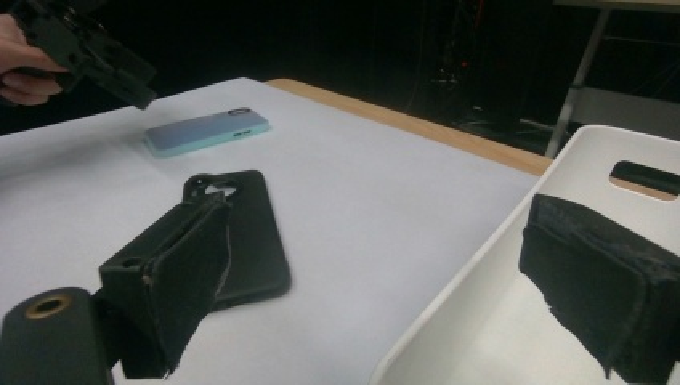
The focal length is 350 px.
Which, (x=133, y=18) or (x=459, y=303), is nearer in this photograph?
(x=459, y=303)

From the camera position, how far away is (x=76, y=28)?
32.7 cm

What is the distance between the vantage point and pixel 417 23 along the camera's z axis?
1352 millimetres

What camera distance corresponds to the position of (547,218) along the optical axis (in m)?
0.082

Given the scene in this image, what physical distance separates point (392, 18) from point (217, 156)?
124.0cm

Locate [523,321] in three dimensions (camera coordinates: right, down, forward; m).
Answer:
(0.117, 0.083, 0.221)

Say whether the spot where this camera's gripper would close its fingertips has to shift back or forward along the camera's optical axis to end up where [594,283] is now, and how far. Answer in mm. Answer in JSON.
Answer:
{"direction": "back", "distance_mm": 43}

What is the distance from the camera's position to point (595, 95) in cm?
137.1

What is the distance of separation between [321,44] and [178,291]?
1.651 metres

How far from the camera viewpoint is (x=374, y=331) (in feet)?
0.718

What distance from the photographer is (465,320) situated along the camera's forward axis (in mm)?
167

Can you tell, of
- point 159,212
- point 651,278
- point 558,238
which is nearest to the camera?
point 651,278

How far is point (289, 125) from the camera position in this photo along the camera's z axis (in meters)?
0.480

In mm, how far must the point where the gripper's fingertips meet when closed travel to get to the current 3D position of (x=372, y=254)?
169

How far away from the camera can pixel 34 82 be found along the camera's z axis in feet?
1.088

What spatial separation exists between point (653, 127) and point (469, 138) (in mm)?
1288

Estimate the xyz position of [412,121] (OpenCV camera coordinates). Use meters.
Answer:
(0.116, -0.111, 0.547)

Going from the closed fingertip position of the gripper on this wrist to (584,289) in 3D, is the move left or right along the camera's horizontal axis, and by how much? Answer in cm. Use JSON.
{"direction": "right", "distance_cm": 4.2}

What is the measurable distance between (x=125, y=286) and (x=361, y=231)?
0.245 metres

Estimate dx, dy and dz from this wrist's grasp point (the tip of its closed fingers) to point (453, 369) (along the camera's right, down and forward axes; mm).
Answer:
(54, 92, 80)

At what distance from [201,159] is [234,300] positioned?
0.729 ft

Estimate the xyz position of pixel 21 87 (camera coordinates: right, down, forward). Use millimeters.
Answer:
(-301, -99, 329)

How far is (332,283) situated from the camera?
0.250 m

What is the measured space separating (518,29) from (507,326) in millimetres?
1646

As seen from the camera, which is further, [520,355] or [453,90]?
[453,90]

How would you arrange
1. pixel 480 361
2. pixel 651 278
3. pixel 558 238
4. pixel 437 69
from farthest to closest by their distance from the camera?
pixel 437 69 → pixel 480 361 → pixel 558 238 → pixel 651 278
